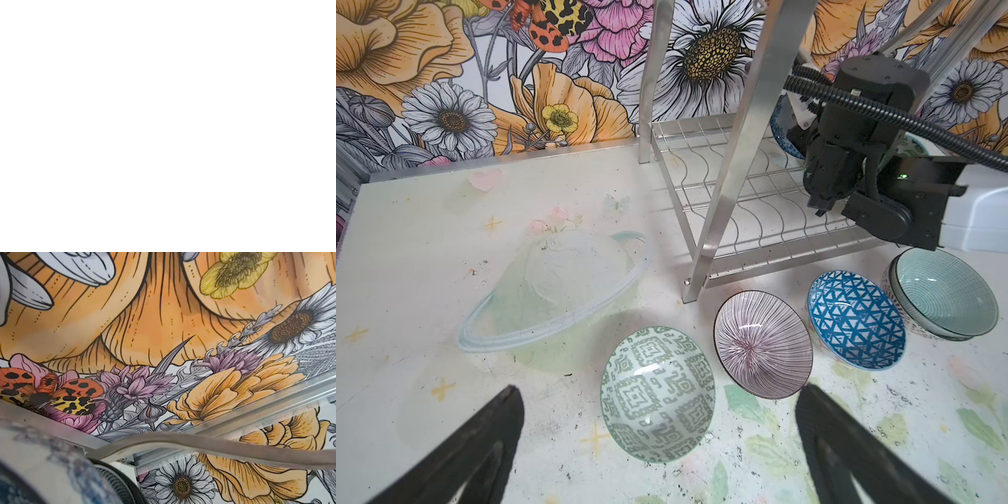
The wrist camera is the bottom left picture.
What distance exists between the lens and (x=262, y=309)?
0.292 metres

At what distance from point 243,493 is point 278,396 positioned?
0.584 ft

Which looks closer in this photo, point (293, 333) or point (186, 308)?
point (186, 308)

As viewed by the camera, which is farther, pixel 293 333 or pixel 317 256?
pixel 293 333

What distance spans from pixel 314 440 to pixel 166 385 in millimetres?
306

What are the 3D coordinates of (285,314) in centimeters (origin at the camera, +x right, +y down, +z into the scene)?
(12.7, -6.4, 31.5)

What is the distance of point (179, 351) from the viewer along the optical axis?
1.000 ft

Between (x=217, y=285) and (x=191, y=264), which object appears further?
(x=217, y=285)

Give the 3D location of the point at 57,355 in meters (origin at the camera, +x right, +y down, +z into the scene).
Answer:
(-0.106, -0.020, 0.243)

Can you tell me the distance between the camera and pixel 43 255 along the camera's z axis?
0.165 m

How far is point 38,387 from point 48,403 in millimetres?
39

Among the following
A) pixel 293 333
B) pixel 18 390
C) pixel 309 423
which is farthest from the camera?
pixel 309 423

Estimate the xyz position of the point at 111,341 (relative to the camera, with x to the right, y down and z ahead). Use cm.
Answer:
(-5.6, -3.2, 25.3)

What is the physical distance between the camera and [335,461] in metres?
0.166

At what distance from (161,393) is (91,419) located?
108 mm

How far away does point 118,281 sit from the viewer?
0.201 m

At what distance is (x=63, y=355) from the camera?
0.246 metres

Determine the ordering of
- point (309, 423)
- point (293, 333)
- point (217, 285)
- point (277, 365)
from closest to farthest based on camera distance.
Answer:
point (217, 285) → point (293, 333) → point (277, 365) → point (309, 423)

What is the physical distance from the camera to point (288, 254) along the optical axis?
242mm

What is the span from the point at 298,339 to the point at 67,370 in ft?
0.980

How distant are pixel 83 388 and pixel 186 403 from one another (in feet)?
0.618

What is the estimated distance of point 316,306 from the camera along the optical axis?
323 millimetres

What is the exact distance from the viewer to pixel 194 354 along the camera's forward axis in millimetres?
319
